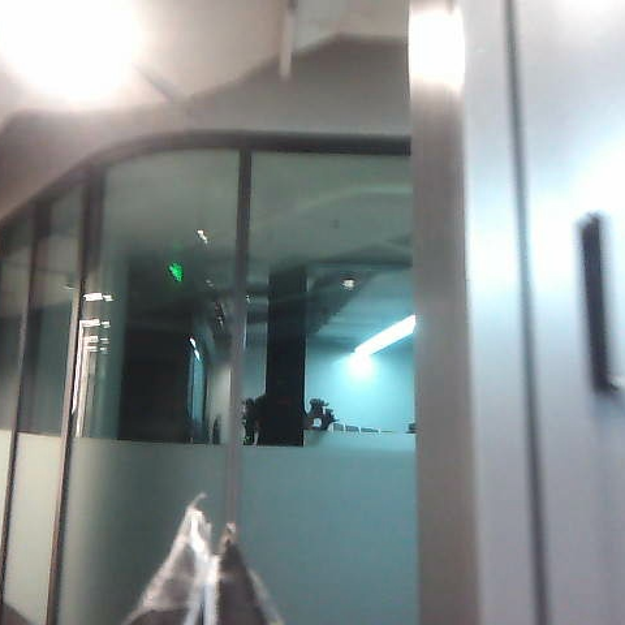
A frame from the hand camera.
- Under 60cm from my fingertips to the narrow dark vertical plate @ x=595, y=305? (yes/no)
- Yes.
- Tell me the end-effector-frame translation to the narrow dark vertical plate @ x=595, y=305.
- Right by 16.0cm, then down by 5.1cm, then forward by 18.0cm.
